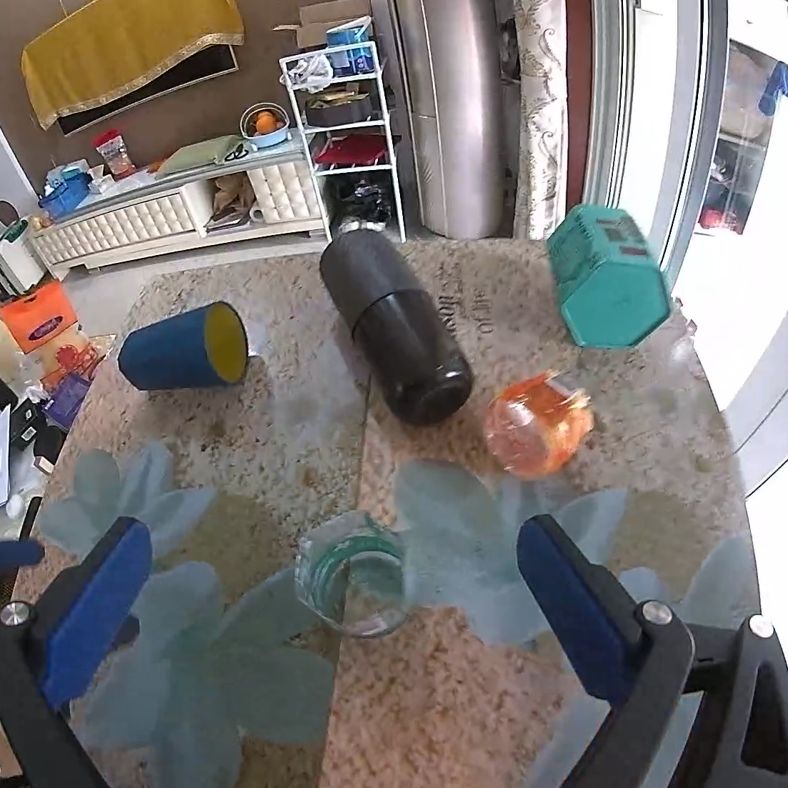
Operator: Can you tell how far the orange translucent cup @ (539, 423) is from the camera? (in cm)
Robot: Roughly 25.2 cm.
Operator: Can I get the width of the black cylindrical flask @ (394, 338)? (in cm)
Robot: 7.1 cm wide.
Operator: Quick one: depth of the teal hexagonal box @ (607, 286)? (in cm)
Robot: It's roughly 29.2 cm from the lens.
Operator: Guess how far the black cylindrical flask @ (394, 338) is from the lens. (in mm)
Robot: The black cylindrical flask @ (394, 338) sits about 314 mm away.
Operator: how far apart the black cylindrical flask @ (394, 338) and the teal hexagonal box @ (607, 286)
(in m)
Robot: Roughly 0.179 m.
